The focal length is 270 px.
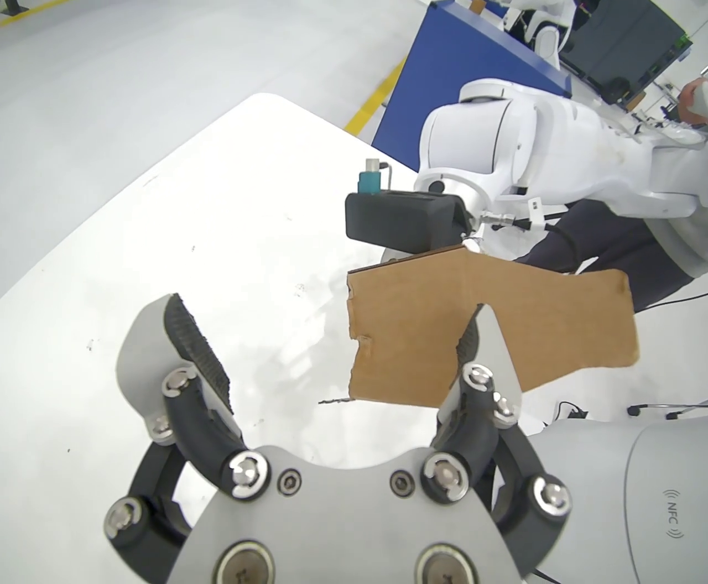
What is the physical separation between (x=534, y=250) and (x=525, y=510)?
46.81 inches

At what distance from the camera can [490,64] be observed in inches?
36.85

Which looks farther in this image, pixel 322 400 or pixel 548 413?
pixel 548 413

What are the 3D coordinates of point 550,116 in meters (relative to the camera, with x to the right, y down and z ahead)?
(0.198, -0.174, 0.238)

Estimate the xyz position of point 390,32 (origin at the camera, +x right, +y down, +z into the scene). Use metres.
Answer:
(0.490, -2.817, 2.638)

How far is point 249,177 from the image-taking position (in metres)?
0.470

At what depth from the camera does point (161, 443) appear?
0.076 meters

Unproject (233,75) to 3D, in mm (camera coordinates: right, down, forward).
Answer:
(-716, -1439, 1630)

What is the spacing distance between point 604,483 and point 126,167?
1746 mm

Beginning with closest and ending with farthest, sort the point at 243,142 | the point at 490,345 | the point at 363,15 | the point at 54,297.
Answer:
the point at 490,345 → the point at 54,297 → the point at 243,142 → the point at 363,15

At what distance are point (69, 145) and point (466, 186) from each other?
5.697 feet

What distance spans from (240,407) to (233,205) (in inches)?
12.47

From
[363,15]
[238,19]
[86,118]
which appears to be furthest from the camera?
[363,15]

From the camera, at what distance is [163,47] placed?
156.4cm

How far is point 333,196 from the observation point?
1.669 ft

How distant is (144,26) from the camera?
5.272 ft

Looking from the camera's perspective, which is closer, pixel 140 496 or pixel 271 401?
pixel 140 496

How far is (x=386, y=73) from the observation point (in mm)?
2214

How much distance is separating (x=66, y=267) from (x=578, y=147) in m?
0.615

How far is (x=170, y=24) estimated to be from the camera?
1691 millimetres

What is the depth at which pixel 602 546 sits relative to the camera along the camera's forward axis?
0.214 metres

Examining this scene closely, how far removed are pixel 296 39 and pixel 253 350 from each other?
275.6 cm

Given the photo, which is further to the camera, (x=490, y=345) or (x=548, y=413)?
(x=548, y=413)
